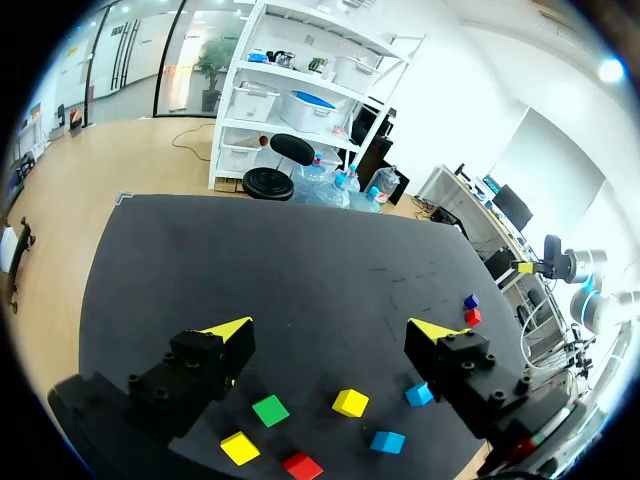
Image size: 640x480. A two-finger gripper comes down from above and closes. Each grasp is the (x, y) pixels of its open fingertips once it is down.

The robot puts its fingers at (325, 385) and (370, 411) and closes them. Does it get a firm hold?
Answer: Yes

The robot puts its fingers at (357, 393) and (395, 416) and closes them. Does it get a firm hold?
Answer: No

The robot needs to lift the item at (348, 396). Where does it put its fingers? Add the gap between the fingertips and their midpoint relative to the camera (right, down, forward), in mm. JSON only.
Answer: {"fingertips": [[323, 390], [367, 415]], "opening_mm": 76, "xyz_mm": [22, 208, 215]}

